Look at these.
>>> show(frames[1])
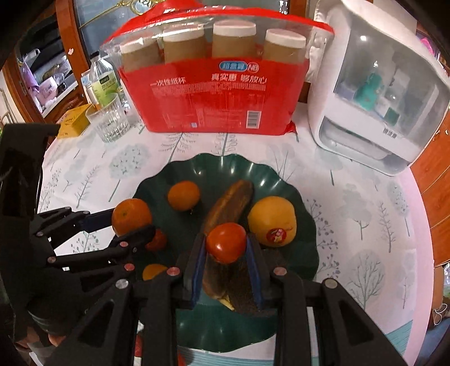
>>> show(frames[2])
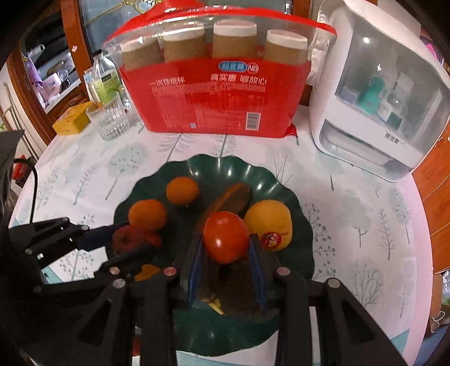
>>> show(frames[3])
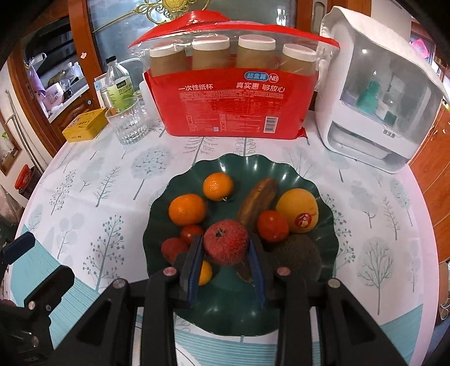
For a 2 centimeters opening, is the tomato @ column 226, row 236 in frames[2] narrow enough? No.
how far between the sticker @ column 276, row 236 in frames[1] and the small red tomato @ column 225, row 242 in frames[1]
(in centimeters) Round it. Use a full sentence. The distance separating the sticker @ column 276, row 236 in frames[1] and the small red tomato @ column 225, row 242 in frames[1] is roughly 7 centimeters.
